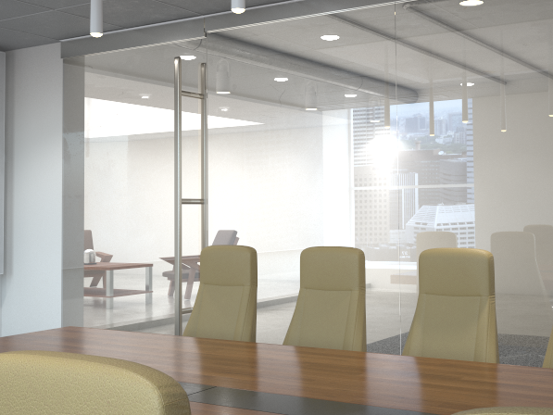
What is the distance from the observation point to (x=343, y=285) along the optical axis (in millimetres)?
4942

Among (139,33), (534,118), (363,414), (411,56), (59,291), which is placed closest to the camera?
(363,414)

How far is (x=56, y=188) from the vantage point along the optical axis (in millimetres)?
9057

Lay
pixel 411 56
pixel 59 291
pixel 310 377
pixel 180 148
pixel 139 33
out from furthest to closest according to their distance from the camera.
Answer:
pixel 59 291, pixel 139 33, pixel 180 148, pixel 411 56, pixel 310 377

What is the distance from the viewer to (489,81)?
6239mm

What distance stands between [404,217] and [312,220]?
88cm

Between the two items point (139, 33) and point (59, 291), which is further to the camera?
point (59, 291)

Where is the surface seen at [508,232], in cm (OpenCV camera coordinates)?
(176, 19, 616)

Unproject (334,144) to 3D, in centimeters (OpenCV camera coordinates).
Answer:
(50, -54, 703)

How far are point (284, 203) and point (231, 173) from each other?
66 centimetres

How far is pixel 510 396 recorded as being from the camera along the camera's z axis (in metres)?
3.18

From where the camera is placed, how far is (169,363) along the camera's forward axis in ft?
13.3

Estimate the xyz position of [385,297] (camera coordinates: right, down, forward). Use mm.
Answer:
(900, 741, 6755)

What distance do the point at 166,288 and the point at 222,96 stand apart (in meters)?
1.95

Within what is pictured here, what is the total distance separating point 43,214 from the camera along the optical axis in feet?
30.1

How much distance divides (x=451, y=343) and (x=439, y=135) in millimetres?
2422

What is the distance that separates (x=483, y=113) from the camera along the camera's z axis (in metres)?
6.27

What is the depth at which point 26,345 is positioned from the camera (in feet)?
15.5

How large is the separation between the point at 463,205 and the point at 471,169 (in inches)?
11.4

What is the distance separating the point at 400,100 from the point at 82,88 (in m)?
3.74

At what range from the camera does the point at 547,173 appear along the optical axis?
5.99 metres

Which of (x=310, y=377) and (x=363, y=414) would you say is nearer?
(x=363, y=414)
